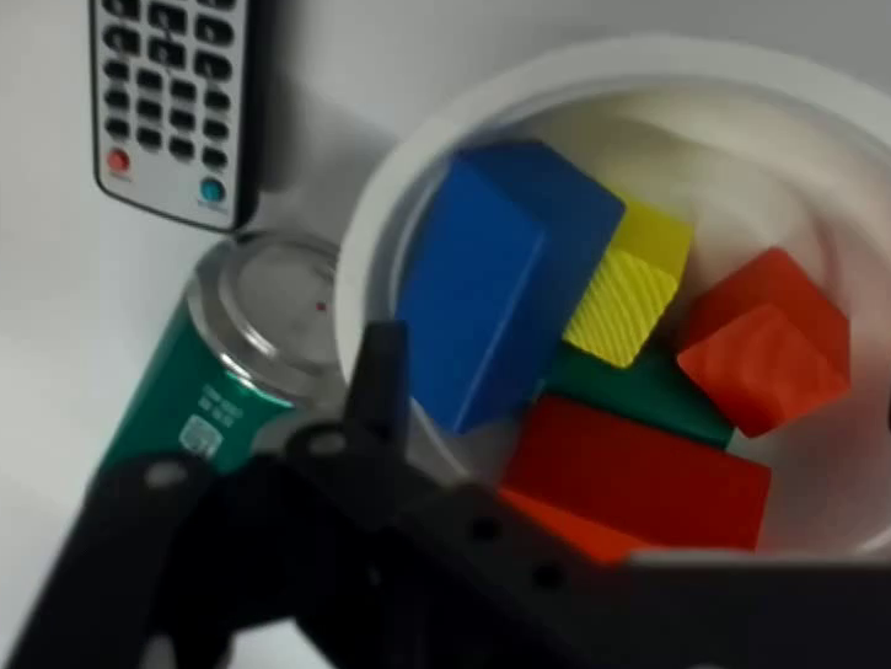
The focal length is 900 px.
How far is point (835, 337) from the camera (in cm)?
21.2
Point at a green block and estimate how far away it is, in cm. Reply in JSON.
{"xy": [639, 396], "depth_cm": 21.7}
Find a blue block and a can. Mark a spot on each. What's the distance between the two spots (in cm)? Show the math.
Blue block: pixel (499, 269), depth ~ 17.7 cm
Can: pixel (220, 360), depth ~ 22.4 cm
Difference in the image plane ~ 7.2 cm
Depth difference = 22.4 - 17.7 = 4.7 cm
Straight-line distance = sqrt(difference in the image plane**2 + depth difference**2) = sqrt(7.2**2 + 4.7**2) = 8.6 cm
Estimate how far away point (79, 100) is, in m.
0.278
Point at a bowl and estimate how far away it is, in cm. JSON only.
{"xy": [645, 60], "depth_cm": 17.7}
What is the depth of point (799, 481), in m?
0.231
